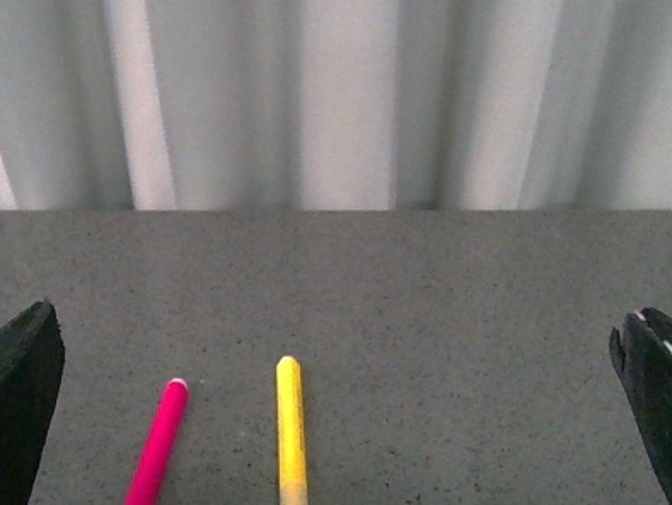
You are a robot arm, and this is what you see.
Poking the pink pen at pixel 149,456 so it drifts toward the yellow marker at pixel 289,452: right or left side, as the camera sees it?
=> left
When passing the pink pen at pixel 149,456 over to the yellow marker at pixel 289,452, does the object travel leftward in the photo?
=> no
